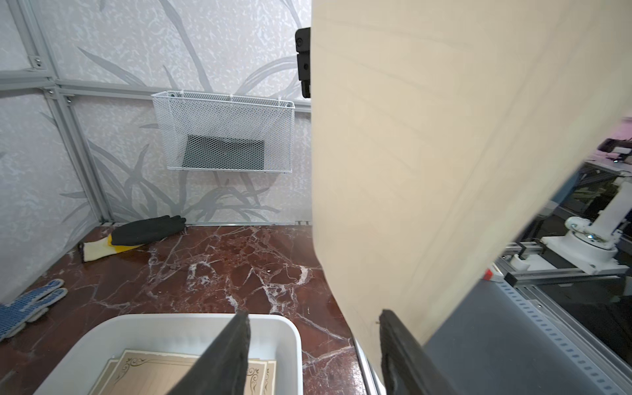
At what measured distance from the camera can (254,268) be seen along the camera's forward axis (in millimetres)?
605

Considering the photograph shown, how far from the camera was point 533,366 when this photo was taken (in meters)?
0.451

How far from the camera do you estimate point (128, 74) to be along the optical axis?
0.599 meters

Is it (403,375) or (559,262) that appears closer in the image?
(403,375)

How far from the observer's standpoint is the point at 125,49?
1.889ft

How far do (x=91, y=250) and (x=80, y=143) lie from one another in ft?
0.972

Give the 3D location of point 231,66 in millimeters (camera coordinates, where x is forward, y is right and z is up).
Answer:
(630, -236, 345)

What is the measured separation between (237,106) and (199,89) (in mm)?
119

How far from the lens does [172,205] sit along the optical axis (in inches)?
30.81

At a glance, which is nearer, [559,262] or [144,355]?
[144,355]

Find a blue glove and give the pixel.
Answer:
(27, 308)

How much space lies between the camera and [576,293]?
63.5 cm

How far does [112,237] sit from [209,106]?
434 millimetres

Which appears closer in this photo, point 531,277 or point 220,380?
point 220,380

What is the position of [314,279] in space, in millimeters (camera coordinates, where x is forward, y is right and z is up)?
(592, 0, -208)

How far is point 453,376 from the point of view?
1.383 feet

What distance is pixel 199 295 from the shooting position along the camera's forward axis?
519mm

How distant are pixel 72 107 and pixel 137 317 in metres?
0.603
